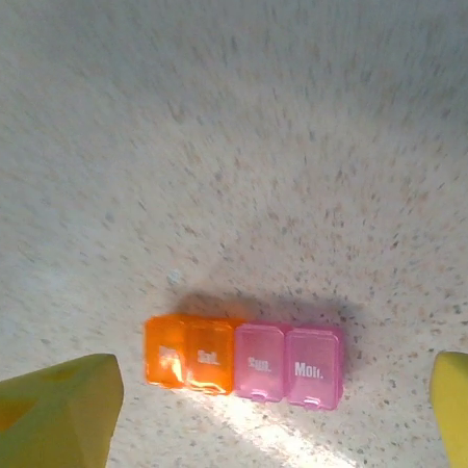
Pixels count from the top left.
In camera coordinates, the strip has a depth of 0.219 m.
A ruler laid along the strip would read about 0.112 m.
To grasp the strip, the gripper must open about 0.039 m.
